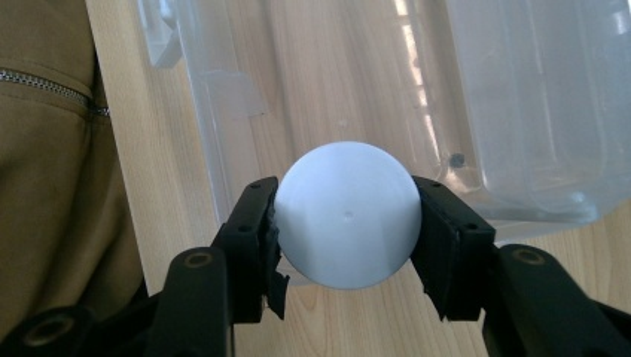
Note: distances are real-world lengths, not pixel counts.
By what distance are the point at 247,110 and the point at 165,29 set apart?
85 millimetres

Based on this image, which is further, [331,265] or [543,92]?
[543,92]

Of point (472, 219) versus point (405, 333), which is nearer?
point (472, 219)

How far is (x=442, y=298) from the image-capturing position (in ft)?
0.25

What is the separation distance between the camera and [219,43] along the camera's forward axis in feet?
0.79

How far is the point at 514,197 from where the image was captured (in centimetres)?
24.7

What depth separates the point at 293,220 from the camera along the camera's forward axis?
0.281 ft

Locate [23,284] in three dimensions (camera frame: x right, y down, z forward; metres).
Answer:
(-0.198, 0.072, 0.218)

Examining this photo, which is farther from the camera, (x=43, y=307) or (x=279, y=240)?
(x=43, y=307)

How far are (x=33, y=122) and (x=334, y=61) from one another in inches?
7.83

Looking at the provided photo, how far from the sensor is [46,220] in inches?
8.55

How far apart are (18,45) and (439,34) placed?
27.7cm

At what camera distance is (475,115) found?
24.4 cm

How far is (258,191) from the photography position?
0.309 feet

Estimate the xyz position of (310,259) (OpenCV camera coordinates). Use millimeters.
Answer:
(-1, 21, 85)

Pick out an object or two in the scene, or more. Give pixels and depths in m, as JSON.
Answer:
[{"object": "white ball", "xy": [346, 216], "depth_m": 0.084}]

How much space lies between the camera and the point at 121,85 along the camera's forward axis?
24.0 cm

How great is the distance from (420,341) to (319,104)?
0.645 ft
